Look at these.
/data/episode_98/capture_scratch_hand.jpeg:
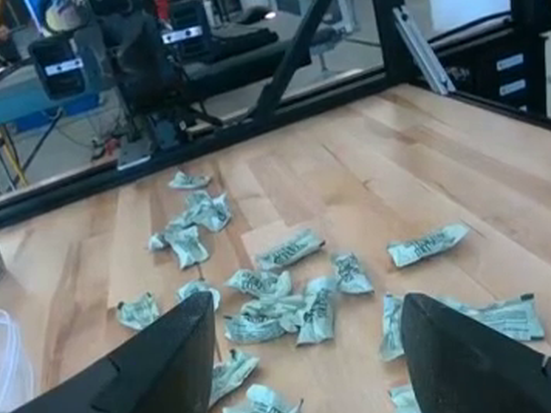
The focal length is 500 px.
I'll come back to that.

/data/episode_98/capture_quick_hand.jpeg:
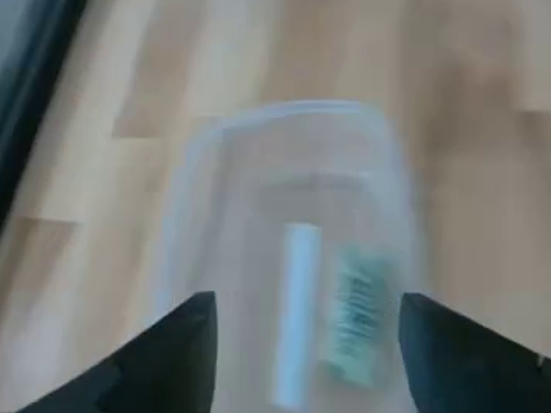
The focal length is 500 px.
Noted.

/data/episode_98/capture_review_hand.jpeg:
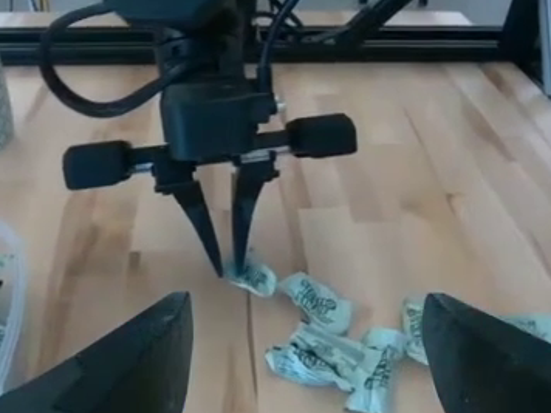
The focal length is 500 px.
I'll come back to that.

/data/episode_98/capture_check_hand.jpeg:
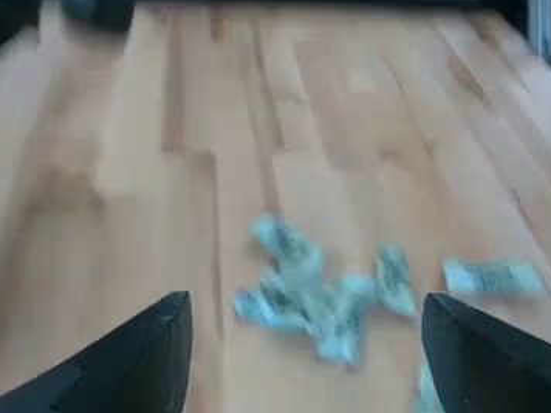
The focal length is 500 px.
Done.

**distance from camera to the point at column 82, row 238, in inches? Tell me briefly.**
Maybe 12.5 in.

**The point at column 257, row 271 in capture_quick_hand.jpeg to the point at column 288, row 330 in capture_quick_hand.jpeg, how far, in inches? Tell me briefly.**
approx 1.3 in

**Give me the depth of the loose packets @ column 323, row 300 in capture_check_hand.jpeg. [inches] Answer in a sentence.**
It's about 11.3 in away.

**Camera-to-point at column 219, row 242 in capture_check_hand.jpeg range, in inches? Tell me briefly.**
Somewhere near 12.8 in.

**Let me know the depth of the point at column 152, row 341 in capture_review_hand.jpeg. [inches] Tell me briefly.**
3.1 in.

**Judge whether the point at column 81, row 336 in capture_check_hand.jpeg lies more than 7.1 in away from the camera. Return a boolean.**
True

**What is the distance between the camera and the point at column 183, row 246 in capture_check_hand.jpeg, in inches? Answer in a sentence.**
The depth is 12.6 in.

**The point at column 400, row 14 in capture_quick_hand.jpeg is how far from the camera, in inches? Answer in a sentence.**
It's roughly 10.6 in from the lens.

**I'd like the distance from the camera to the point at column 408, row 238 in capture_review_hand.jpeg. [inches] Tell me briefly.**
Maybe 15.4 in.

